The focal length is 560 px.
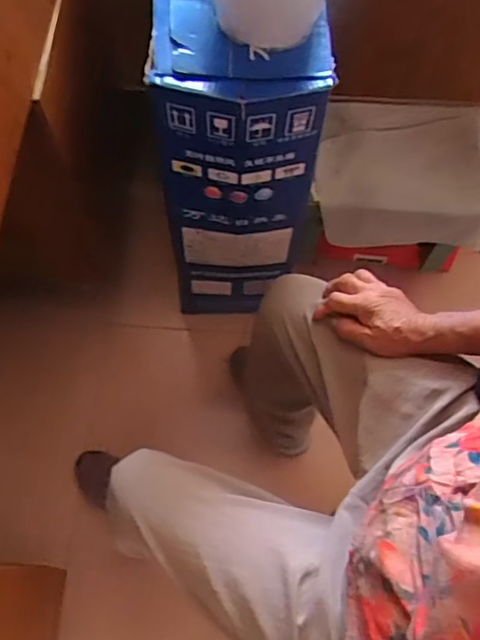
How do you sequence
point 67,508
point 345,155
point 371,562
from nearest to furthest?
point 371,562, point 345,155, point 67,508

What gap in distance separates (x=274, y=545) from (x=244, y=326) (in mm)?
703

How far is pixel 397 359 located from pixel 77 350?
2.343 ft

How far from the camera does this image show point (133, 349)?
3.853 ft

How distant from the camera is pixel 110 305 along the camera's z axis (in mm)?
1110

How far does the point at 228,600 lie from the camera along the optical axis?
0.527 metres

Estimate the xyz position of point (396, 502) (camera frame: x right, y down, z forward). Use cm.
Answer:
(12.9, 15.1, 46.3)

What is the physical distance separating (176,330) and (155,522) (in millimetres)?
644

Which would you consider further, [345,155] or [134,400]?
[134,400]

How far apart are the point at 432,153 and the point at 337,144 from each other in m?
0.172

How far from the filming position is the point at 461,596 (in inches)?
12.36

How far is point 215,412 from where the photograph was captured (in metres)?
1.267

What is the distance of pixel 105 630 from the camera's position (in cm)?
96.6

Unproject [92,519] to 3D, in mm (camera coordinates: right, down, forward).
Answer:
(-298, 404, 1130)

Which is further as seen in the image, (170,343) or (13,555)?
(170,343)

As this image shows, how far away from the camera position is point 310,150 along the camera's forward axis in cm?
71.4

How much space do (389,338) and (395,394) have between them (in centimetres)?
6.0

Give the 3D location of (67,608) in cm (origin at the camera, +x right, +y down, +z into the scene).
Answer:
(-30.4, 50.9, 98.4)

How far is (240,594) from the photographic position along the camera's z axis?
523mm

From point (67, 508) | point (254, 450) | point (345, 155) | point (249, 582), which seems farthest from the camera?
point (254, 450)

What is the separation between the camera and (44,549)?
106.5cm

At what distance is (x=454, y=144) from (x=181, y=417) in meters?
0.776

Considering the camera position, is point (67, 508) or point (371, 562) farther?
point (67, 508)
